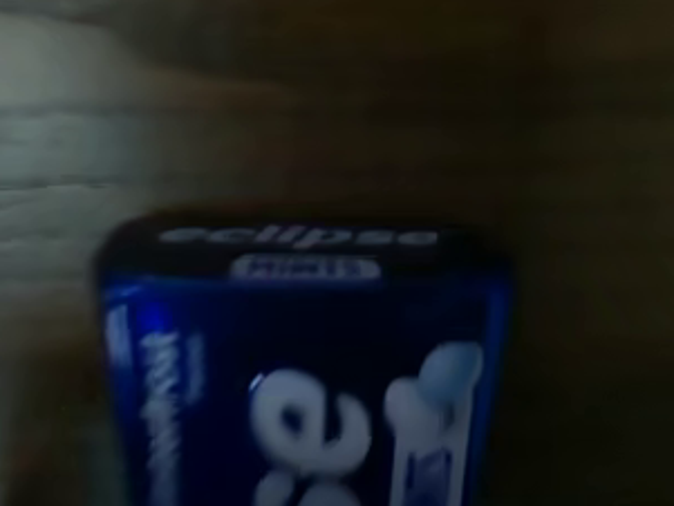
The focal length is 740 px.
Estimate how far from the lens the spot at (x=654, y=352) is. around 8.6 cm
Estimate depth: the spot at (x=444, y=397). around 6.9 cm
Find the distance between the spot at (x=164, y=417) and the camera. around 6.8 cm
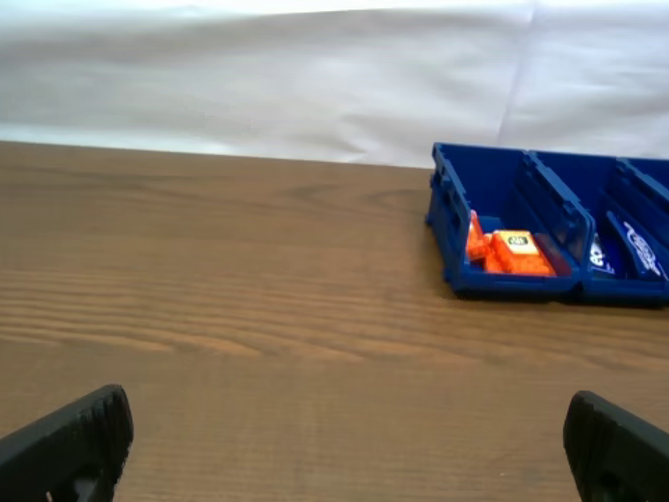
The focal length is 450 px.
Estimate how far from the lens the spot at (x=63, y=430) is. around 8.0 cm
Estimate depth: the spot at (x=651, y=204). around 40.7 cm
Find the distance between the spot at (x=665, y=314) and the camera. around 38.4 cm
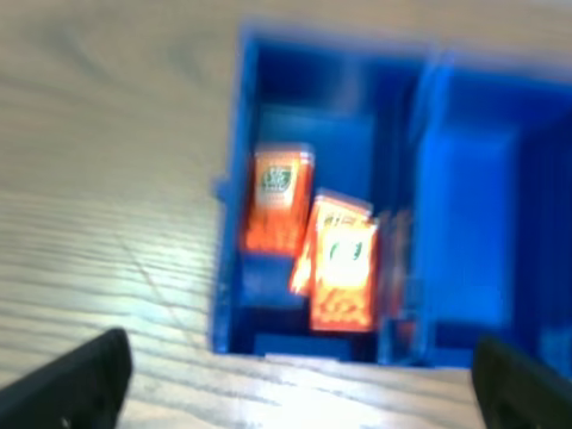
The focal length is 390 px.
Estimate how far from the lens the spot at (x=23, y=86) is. around 26.9 cm
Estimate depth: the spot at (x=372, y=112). around 26.5 cm
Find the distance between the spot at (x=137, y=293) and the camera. around 25.6 cm
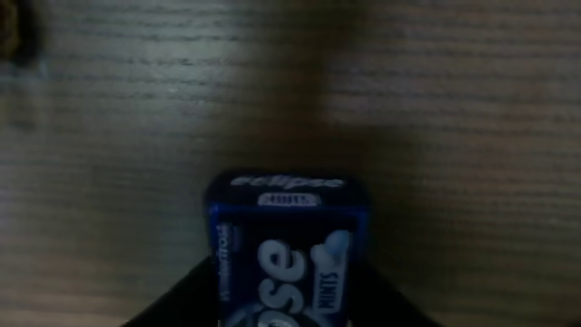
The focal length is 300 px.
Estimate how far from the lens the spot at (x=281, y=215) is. around 6.3 cm
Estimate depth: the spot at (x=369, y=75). around 7.7 cm
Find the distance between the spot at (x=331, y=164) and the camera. around 8.5 cm
